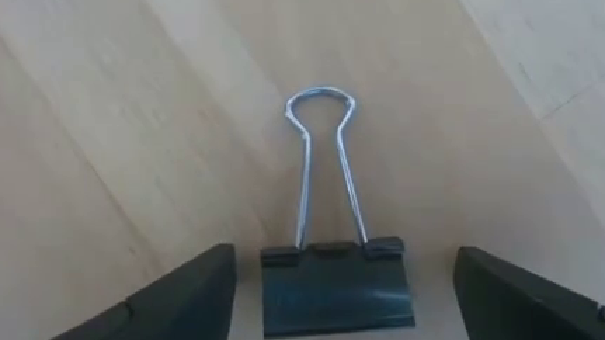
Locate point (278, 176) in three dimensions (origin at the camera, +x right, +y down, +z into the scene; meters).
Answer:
(-0.006, 0.002, 0.111)

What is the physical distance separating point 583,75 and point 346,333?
0.085 m

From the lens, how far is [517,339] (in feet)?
0.258

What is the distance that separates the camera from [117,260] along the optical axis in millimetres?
111

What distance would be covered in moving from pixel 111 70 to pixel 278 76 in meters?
0.040

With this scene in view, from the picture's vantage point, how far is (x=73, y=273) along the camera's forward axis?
0.364 ft

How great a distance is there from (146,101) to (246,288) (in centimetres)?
5.2

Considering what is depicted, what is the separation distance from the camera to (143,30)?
0.112 metres

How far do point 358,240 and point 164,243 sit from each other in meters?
0.048

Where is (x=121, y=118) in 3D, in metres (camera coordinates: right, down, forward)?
(-0.044, -0.012, 0.111)

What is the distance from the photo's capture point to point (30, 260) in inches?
4.38

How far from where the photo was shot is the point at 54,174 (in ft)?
0.365

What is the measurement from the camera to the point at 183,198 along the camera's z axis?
0.365 feet

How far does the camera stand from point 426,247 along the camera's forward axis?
111 millimetres

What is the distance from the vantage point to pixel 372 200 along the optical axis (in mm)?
111

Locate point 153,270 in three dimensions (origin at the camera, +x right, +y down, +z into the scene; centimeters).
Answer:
(-3.7, 2.5, 11.1)

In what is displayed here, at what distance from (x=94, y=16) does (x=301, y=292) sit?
3.24 inches
